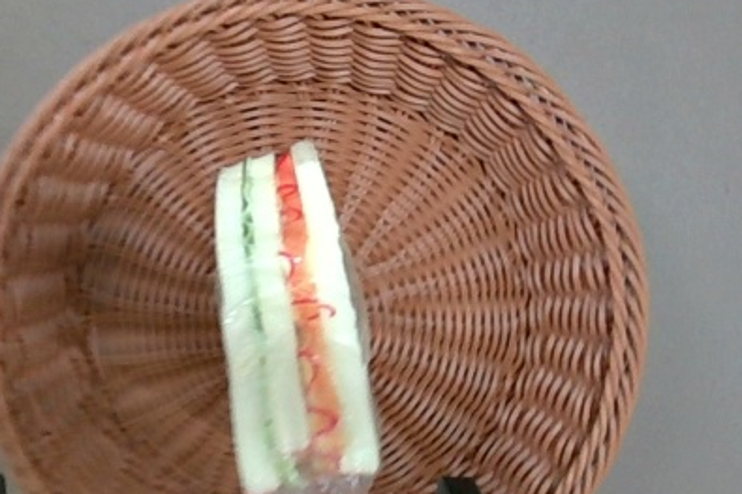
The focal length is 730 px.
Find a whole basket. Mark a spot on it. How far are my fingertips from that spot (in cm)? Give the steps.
Where the fingertips would meet: pixel (227, 487), depth: about 16.3 cm
Whole basket: pixel (491, 230), depth: about 34.7 cm
Forward = object depth - fingertip depth = 34.7 - 16.3 = 18.4 cm
Right of the fingertips: about 11.2 cm
Down from the fingertips: about -6.4 cm
Straight-line distance = sqrt(forward^2 + right^2 + down^2) = sqrt(18.4^2 + 11.2^2 + (-6.4)^2) = 22.5 cm
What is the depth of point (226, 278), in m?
0.292
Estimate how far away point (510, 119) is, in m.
0.307
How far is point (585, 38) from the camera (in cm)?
34.8
